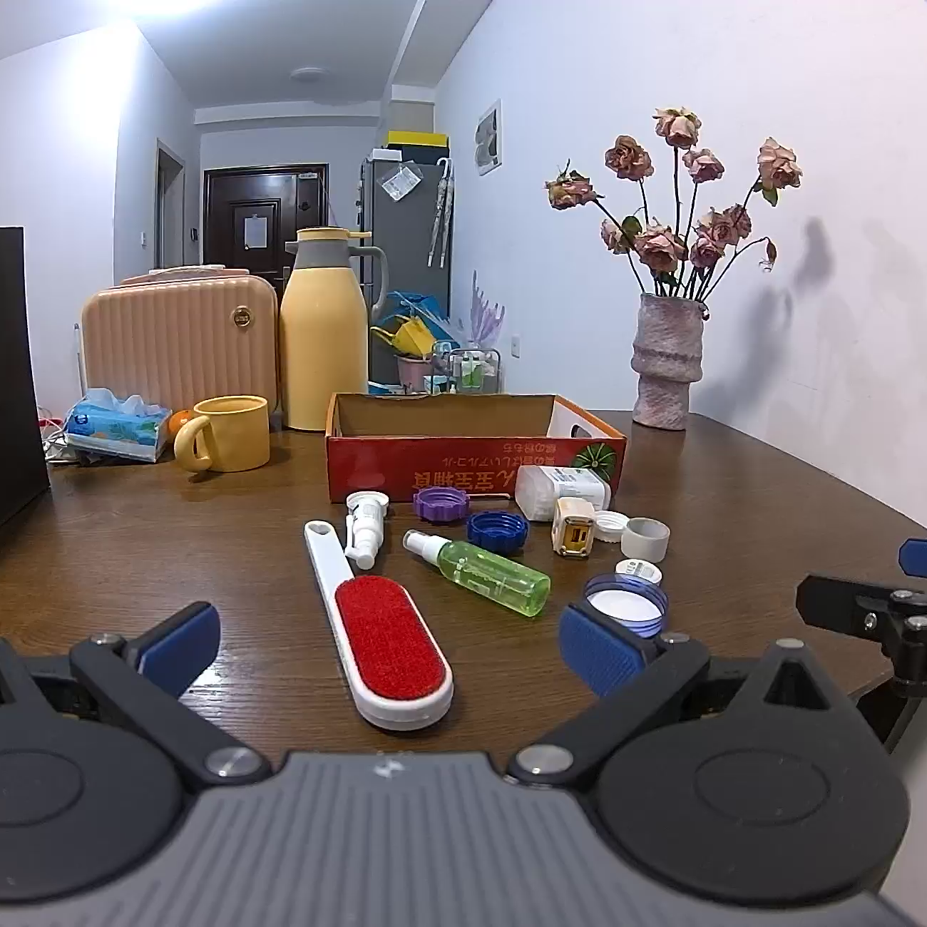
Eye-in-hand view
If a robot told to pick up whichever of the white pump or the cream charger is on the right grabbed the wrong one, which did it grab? the white pump
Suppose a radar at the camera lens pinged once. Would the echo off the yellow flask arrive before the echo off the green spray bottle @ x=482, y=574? no
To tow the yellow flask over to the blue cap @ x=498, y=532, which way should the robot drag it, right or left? right
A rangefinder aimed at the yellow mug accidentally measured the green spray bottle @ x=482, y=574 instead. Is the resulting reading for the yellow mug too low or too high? too low
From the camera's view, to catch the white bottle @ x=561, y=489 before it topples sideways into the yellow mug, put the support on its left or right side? left
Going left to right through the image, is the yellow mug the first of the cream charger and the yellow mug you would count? yes
